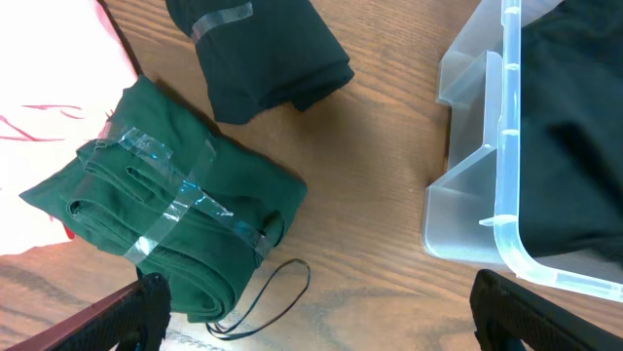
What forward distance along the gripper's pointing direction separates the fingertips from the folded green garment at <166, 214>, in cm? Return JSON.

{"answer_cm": 12.3}

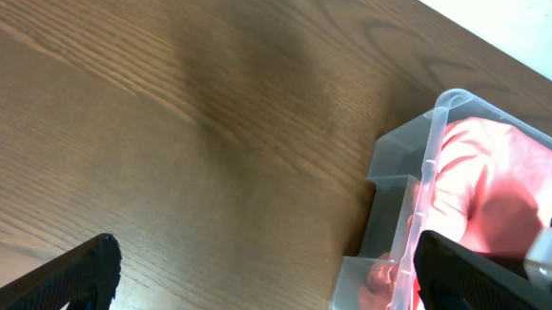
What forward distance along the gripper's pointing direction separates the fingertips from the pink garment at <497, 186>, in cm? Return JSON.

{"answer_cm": 16.3}

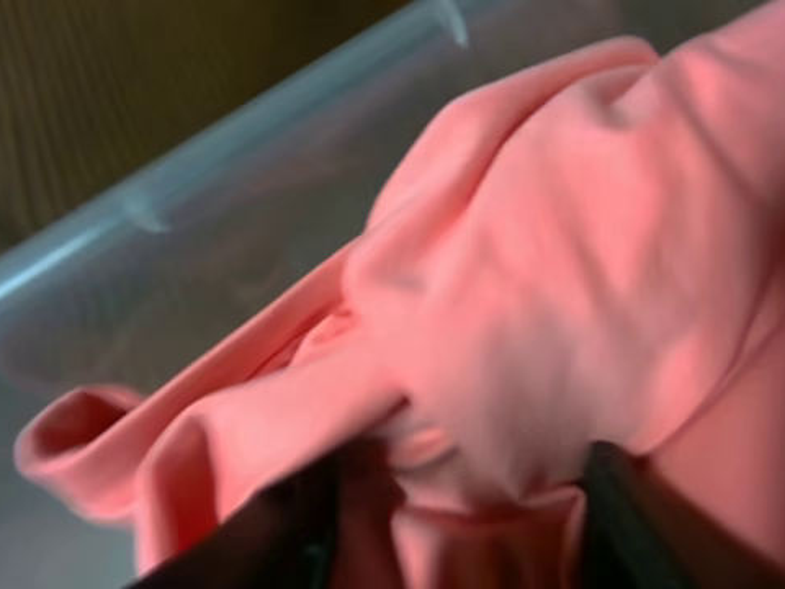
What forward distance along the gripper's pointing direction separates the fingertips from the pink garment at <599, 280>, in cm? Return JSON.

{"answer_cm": 0.7}

